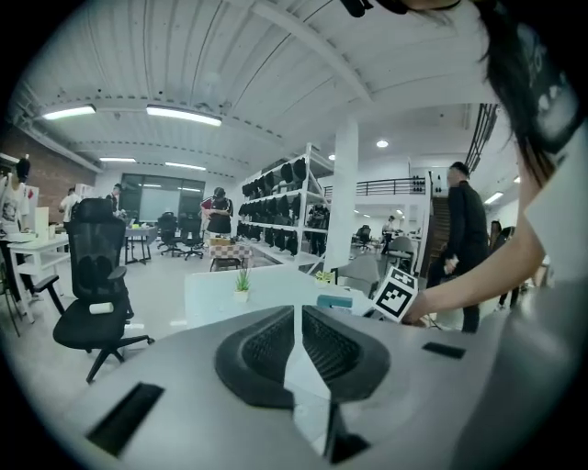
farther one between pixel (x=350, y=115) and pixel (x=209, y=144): pixel (x=209, y=144)
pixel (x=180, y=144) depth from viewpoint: 2.62 m
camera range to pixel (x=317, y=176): 2.09 m
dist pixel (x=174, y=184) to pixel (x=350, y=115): 5.82 m
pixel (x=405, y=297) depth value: 0.20 m
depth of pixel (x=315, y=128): 2.07 m
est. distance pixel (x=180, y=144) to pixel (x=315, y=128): 3.46 m
